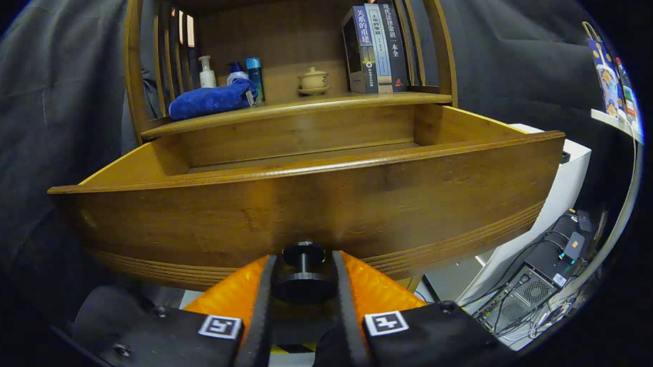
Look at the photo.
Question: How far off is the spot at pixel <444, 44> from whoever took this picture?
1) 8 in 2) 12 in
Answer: 2

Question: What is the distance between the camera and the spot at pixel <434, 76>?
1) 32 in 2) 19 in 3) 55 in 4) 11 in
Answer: 1

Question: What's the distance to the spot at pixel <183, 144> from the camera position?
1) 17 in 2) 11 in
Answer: 1

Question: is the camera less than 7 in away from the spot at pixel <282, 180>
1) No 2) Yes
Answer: 2

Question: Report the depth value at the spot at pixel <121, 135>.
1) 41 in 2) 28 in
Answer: 2

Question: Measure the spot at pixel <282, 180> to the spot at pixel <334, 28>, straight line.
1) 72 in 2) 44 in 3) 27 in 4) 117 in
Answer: 3

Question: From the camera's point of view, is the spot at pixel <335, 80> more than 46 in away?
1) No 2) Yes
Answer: 1

